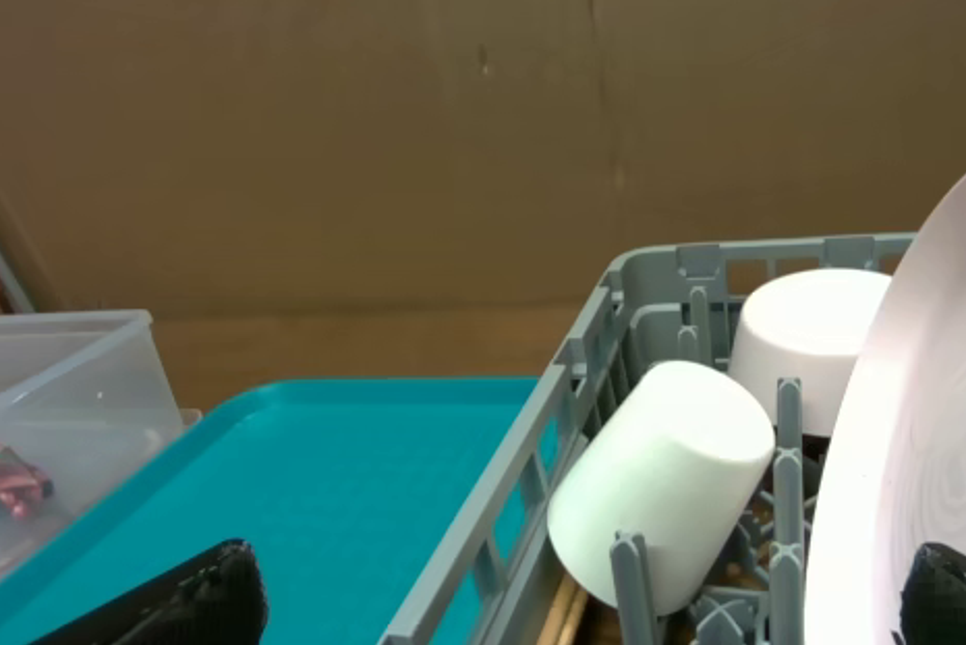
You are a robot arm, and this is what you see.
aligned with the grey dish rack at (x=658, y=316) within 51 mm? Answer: no
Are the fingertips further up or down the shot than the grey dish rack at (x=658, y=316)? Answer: down
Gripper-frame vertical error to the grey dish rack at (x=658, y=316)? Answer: down: 115 mm
